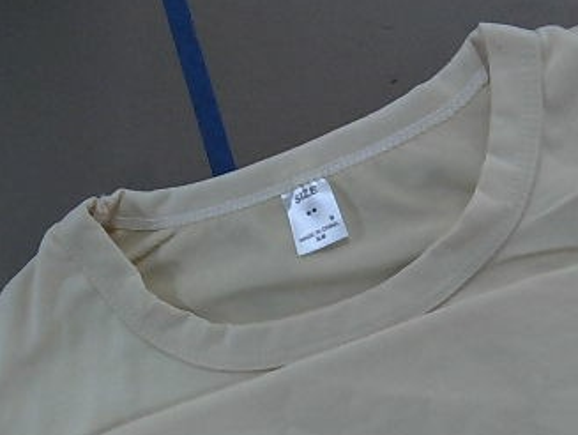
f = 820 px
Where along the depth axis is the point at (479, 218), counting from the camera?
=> 282 millimeters
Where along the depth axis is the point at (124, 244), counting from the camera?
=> 334 millimeters
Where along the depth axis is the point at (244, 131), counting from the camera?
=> 328 millimeters
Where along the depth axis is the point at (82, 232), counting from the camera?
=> 326 millimeters
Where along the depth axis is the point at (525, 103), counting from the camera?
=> 287 millimeters
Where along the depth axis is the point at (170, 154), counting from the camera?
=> 338 millimeters
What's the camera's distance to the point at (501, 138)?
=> 288 millimeters
